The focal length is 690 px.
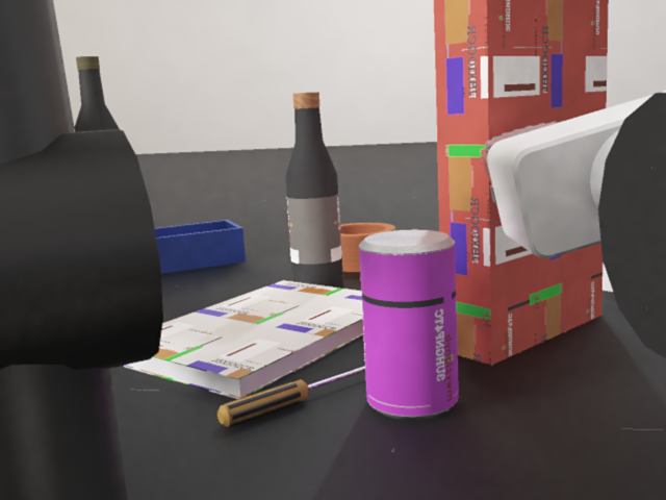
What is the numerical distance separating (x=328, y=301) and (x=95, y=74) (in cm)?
49.5

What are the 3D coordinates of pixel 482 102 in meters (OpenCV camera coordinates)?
(0.113, -0.112, 0.522)

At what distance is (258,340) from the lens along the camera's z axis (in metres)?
0.61

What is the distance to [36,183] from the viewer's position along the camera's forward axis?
0.722 ft

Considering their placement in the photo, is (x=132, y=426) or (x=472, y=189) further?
(x=472, y=189)

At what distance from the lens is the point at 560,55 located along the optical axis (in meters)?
0.57

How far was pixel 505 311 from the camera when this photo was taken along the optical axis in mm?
564

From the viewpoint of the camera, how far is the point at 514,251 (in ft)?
1.85

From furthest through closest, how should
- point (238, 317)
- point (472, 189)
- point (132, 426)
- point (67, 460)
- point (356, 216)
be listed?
1. point (356, 216)
2. point (238, 317)
3. point (472, 189)
4. point (132, 426)
5. point (67, 460)

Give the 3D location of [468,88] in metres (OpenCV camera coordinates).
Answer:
(0.104, -0.124, 0.529)

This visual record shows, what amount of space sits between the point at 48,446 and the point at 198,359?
33.3 cm

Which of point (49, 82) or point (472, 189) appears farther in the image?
point (472, 189)

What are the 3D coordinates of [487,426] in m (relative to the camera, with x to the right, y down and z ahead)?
(0.103, 0.117, 0.458)

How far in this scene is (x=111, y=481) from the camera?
25.9 cm

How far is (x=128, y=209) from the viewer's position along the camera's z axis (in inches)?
8.93

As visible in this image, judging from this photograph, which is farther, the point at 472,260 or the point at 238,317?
the point at 238,317

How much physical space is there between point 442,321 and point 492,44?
21.3 centimetres

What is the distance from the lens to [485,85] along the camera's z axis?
0.52 meters

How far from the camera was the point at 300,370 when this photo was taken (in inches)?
22.68

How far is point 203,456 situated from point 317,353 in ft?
0.59

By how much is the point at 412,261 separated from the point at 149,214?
24.5cm

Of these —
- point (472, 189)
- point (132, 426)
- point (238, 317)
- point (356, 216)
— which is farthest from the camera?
point (356, 216)

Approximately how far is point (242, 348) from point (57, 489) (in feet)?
1.15
